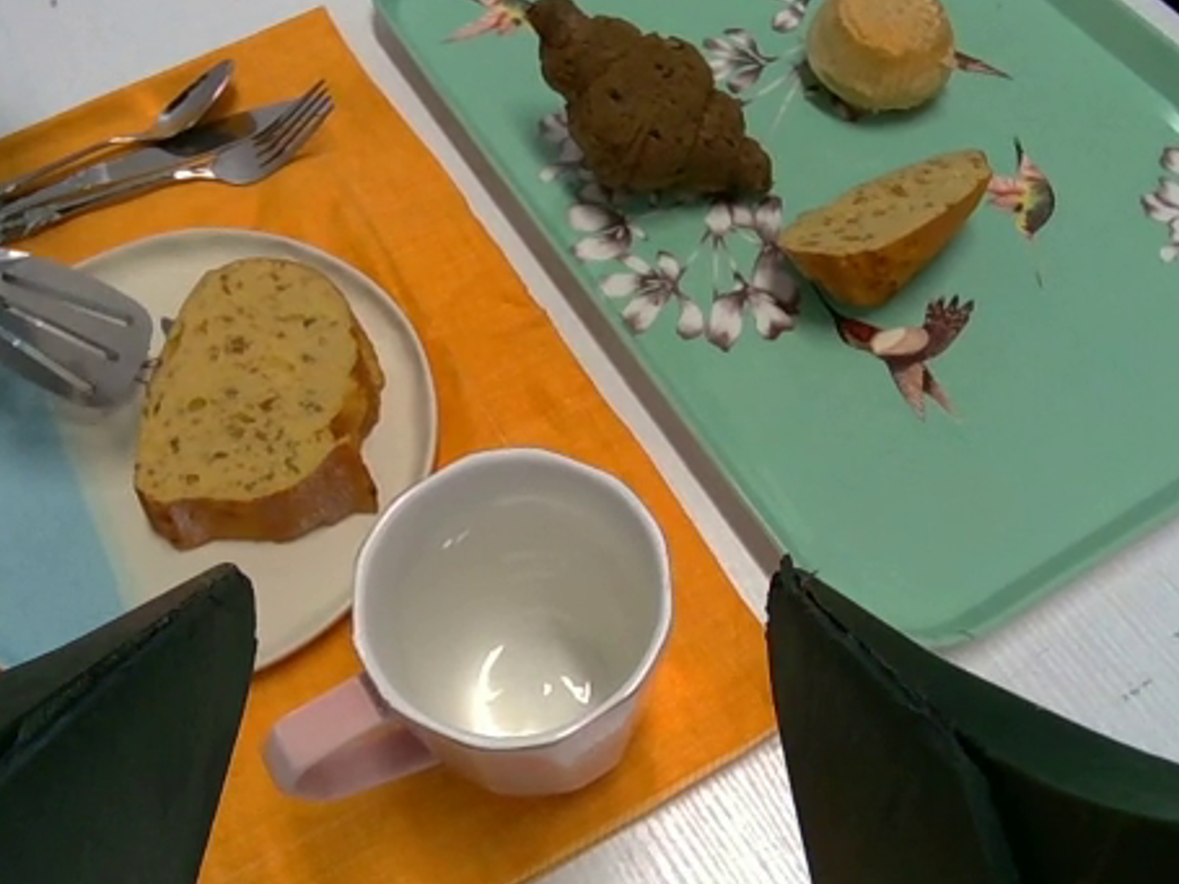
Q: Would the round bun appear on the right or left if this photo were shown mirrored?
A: Left
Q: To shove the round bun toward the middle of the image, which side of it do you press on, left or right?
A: Right
